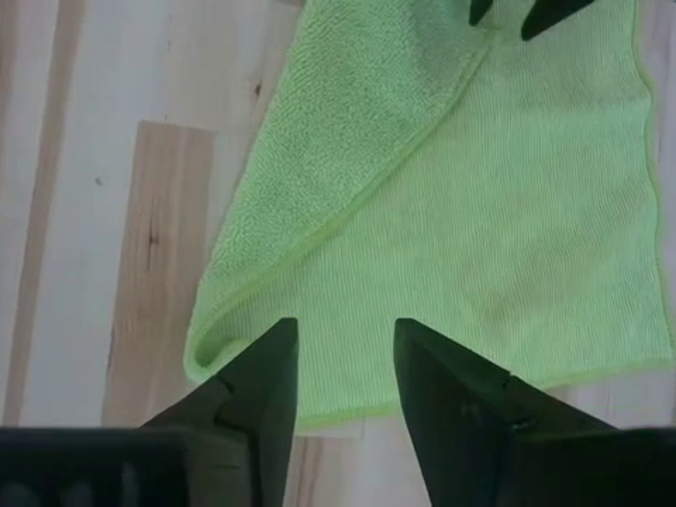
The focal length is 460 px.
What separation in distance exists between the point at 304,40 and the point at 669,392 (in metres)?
0.304

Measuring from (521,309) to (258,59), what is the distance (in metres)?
0.201

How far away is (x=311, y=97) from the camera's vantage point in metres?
0.243

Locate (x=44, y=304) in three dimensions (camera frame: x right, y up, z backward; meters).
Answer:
(-0.140, -0.024, -0.206)

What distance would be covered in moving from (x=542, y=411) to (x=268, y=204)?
0.618 feet

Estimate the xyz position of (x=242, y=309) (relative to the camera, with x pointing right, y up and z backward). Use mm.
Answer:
(-49, -28, -230)

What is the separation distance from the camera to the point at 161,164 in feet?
0.727

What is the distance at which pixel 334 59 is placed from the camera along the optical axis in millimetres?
246

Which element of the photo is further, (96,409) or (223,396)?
(96,409)

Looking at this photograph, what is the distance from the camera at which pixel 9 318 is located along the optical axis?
20.2 cm

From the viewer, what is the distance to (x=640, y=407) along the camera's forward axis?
11.45 inches

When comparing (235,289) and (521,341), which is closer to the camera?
(235,289)

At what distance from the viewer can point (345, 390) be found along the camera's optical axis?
0.243 metres

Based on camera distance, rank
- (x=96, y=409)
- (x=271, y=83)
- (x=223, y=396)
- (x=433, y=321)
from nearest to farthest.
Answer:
(x=223, y=396)
(x=96, y=409)
(x=271, y=83)
(x=433, y=321)

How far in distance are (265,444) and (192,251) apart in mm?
171

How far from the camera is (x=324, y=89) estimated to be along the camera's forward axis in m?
0.244

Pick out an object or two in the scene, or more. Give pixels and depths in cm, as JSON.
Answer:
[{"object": "lime green towel", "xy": [469, 241], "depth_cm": 26.4}, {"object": "wooden table", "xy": [6, 211], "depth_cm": 20.3}]

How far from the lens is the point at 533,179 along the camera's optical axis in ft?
0.903
